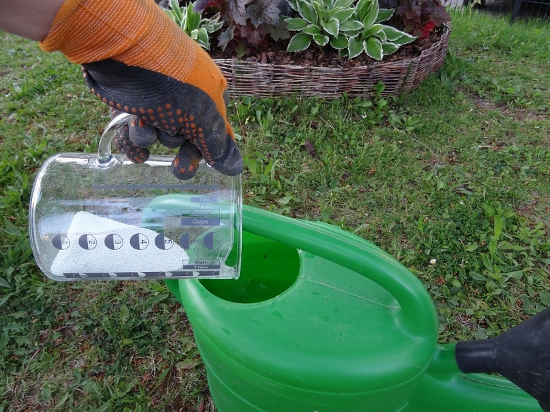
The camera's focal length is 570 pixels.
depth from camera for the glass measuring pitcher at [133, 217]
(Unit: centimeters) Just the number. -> 47.2
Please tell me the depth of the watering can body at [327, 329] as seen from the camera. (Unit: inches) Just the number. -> 17.0
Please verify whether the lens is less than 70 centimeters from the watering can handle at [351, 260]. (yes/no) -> Yes
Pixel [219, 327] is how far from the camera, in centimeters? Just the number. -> 44.3
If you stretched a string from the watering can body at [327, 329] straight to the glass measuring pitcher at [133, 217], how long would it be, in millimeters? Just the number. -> 183
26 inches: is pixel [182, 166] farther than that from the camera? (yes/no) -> No
